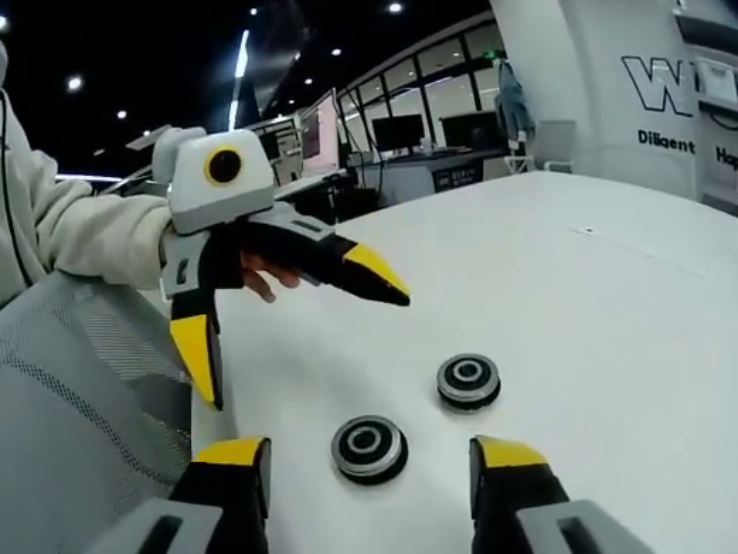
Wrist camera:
**Question:** Of the spot at pixel (400, 468) and the spot at pixel (581, 173), which sits deeper in the scene?
**Answer:** spot at pixel (581, 173)

**Question:** I'm trying to figure out if the spot at pixel (325, 159) or the spot at pixel (308, 326) is closer to the camera. Which?
**Answer:** spot at pixel (308, 326)

**Question:** Range to the spot at pixel (309, 441)? (in millimeters) Digits only.
**Answer:** 180

